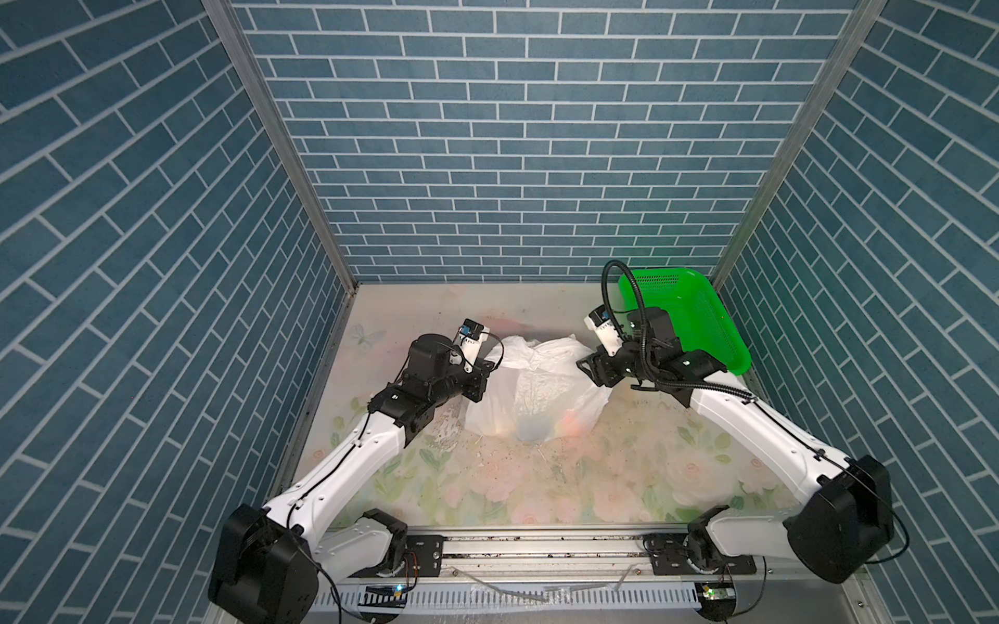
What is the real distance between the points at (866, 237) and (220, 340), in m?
1.247
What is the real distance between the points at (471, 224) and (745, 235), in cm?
79.6
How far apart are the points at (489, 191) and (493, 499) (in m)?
0.758
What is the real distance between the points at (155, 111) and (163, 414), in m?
0.482
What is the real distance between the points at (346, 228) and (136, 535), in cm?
80.7
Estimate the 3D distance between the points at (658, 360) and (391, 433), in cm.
42.2
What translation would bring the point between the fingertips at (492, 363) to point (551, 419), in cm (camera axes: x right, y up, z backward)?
13.0, -13.4, -6.4
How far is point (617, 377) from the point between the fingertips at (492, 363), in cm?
25.5
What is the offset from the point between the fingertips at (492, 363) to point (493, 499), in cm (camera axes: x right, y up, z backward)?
0.0, -29.6, -1.7
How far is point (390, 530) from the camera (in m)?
0.645
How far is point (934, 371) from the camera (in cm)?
61.1
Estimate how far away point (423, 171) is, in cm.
98.0
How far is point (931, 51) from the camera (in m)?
0.620
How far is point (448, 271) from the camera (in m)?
1.254
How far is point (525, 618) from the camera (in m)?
0.692
